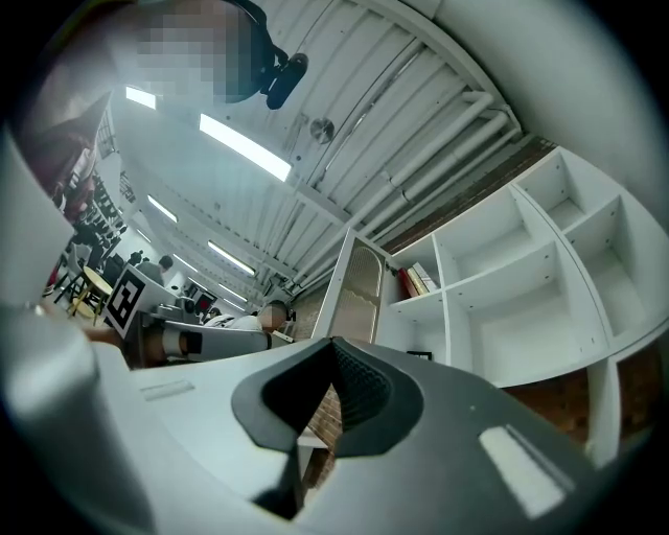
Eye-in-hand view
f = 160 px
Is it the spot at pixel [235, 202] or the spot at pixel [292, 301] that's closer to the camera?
the spot at pixel [235, 202]
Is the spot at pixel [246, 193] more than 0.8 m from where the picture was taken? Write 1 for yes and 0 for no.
1
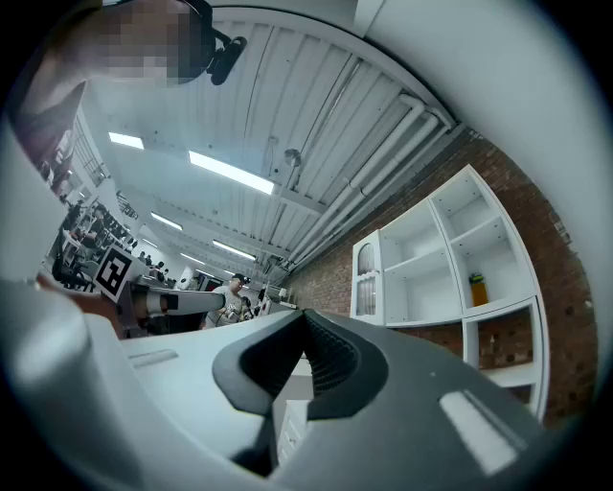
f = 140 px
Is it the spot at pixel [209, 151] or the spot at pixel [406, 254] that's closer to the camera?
the spot at pixel [406, 254]
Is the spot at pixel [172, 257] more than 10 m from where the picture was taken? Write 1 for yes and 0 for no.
0
